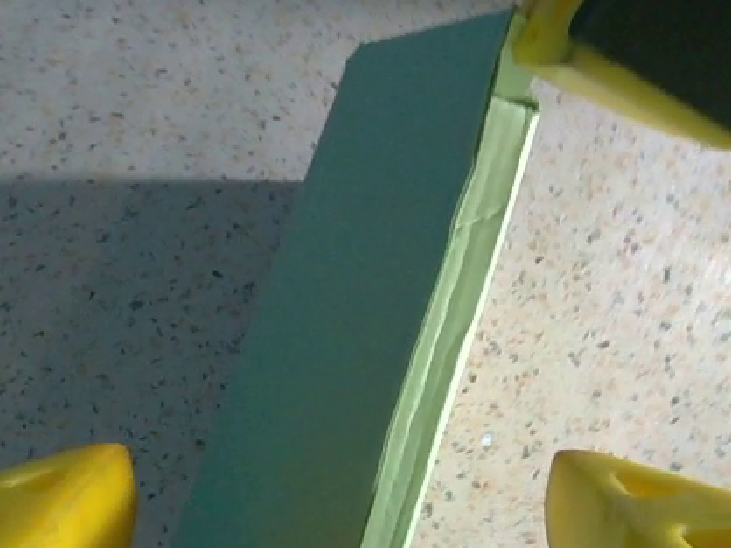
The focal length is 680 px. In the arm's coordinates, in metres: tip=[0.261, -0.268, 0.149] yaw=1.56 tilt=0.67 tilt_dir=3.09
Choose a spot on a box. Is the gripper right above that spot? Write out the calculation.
Box: at (347, 394)
Spot straight below the gripper: (335, 467)
Gap right in the picture: about 0.002 m
Gap up in the picture: about 0.012 m
Picture right, in the arm's axes = (cos(yaw), sin(yaw)) = (cos(1.56), sin(1.56)) = (0.011, 1.000)
Picture up, in the arm's axes = (-sin(yaw), cos(yaw)) = (-1.000, 0.011)
Move = gap right * picture right + gap up * picture up = 0.002 * (0.011, 1.000) + 0.012 * (-1.000, 0.011) = (-0.012, 0.002) m
Target = tip + move = (0.261, -0.268) + (-0.012, 0.002) = (0.249, -0.266) m
Distance to move = sqrt((-0.012)^2 + 0.002^2) = 0.012 m
Lined up (within 0.02 m)? 0.012 < 0.02, so yes
